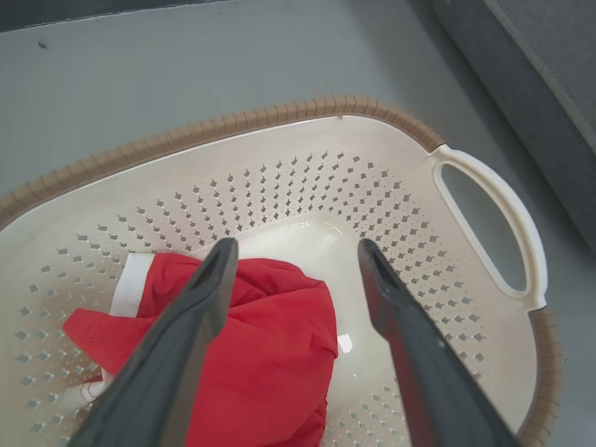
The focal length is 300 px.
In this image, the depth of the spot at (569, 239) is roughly 0.409 meters.
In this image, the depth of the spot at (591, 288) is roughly 0.400 meters.
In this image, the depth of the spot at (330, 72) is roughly 0.402 meters.
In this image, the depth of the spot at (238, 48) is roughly 0.380 meters.
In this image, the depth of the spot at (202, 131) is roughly 0.189 meters.
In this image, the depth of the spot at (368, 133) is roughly 0.226 meters.
